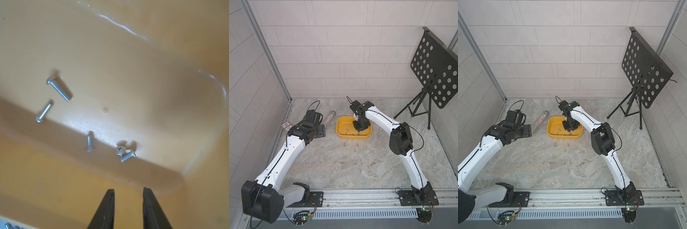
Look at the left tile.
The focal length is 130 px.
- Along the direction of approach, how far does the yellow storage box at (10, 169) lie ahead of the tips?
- Close to 0.028 m.
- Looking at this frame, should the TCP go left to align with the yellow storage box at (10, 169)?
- Yep.
